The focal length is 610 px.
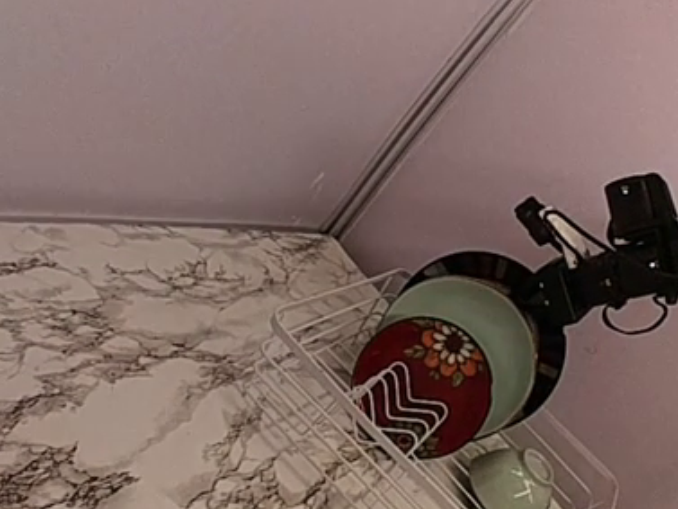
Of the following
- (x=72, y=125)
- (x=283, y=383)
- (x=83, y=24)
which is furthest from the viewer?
(x=283, y=383)

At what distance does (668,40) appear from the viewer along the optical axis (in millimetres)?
748

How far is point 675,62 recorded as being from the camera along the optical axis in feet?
2.434

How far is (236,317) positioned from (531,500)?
1.333ft

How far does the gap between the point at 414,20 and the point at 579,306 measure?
1.504 feet

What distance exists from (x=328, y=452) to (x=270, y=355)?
136 millimetres

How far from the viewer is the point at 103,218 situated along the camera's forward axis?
28.15 inches

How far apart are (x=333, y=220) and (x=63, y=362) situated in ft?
2.045

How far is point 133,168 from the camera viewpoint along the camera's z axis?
69.6 centimetres

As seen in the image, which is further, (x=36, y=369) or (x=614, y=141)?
(x=614, y=141)

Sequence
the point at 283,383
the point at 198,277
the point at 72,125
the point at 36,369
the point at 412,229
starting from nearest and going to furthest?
the point at 36,369 → the point at 72,125 → the point at 283,383 → the point at 198,277 → the point at 412,229

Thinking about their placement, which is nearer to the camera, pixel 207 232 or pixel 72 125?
pixel 72 125

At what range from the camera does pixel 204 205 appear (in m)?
0.835

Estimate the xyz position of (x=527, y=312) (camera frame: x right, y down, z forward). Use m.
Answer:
(0.220, 0.066, 0.682)

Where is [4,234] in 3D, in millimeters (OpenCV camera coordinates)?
(-351, -27, 574)

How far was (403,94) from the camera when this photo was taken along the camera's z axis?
0.928 metres

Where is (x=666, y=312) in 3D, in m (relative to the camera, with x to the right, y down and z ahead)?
(0.447, 0.073, 0.744)

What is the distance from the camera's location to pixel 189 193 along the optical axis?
0.791m

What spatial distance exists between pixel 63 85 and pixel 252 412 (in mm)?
383

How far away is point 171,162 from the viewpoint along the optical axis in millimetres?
731

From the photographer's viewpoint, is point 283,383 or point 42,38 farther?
point 283,383

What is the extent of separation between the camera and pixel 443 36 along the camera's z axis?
0.872 m

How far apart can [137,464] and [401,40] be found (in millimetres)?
649
